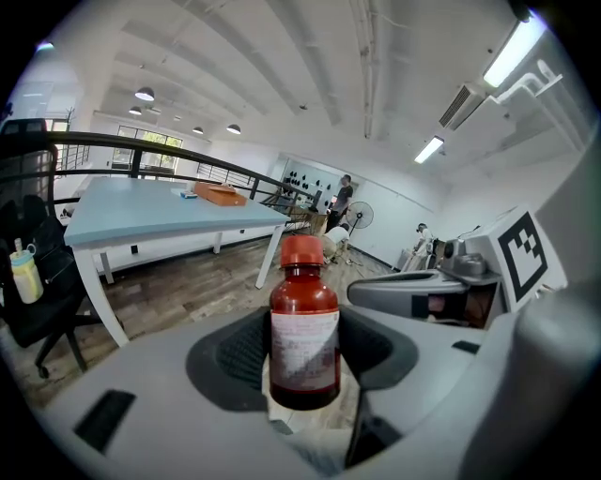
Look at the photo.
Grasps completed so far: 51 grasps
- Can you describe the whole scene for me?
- A wide-angle camera looks out over a gripper into a large white room with a wood-look floor and ceiling lights. A table and a dark office chair are on the left, by a dark railing. Farther back there are people and a standing fan.
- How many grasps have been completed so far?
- 51 grasps
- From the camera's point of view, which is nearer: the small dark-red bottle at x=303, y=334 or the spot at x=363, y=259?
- The small dark-red bottle at x=303, y=334.
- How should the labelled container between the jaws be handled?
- Gently, keeping it upright
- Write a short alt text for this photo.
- A gripper holds a small capped bottle in a bright room with a table and a few people in the background.
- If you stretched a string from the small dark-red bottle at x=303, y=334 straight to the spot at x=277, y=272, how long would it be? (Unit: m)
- About 1.70 m.
